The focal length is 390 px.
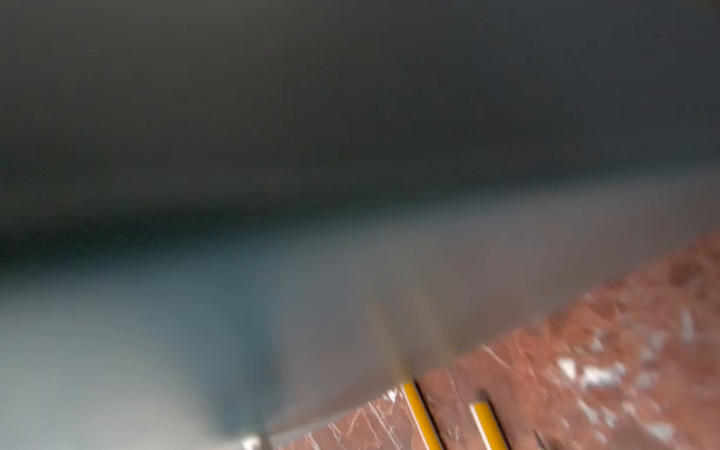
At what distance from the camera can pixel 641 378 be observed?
0.13m

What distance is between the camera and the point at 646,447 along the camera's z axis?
12.8cm

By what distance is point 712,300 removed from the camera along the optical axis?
4.53 inches

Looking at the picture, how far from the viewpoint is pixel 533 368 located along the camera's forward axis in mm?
155

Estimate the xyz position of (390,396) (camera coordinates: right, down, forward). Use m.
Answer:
(0.016, 0.093, 0.232)

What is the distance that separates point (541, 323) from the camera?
0.500ft

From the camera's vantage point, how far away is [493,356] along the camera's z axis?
0.17m

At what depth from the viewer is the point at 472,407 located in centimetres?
17.1

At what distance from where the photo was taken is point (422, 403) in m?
0.20

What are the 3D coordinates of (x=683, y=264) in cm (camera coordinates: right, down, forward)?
(7.8, 1.0, 11.9)

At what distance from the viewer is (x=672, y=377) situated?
0.12m

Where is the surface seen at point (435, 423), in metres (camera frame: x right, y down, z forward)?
(0.034, 0.090, 0.200)
